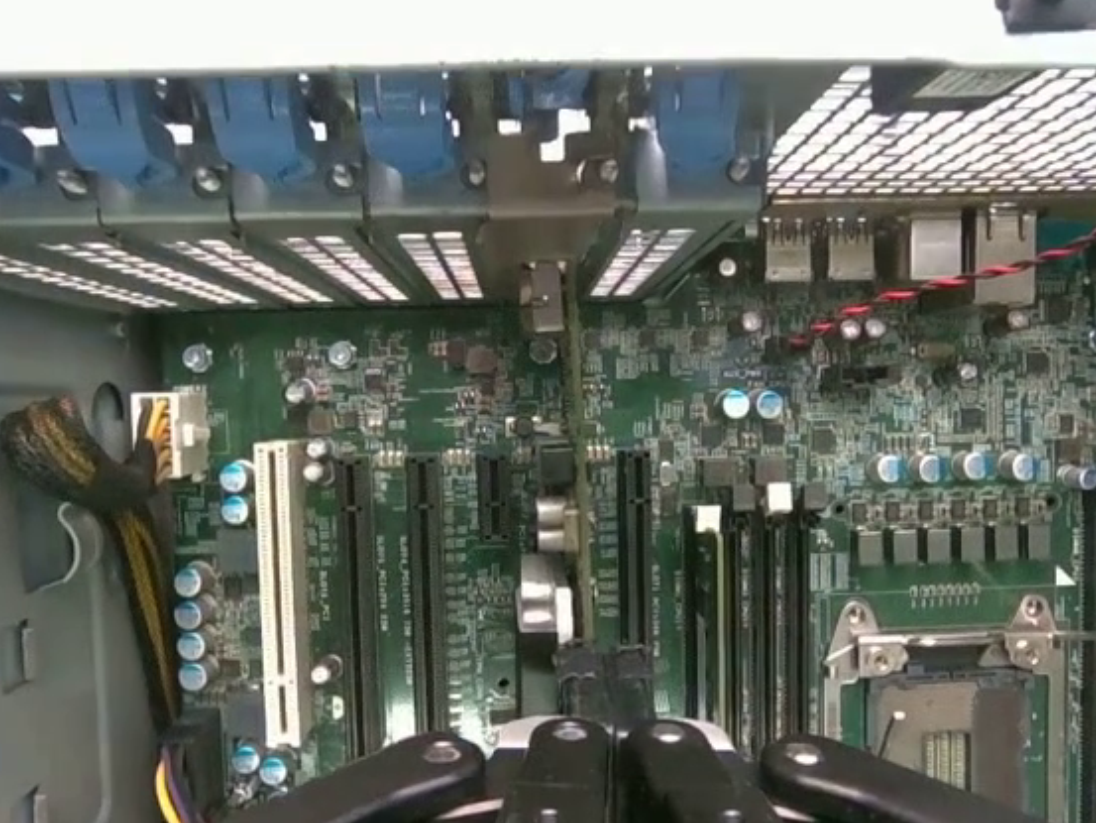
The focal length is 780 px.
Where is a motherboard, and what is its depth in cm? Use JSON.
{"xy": [831, 526], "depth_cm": 23.4}
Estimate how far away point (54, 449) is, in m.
0.158
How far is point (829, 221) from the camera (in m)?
0.214
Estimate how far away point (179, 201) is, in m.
0.118
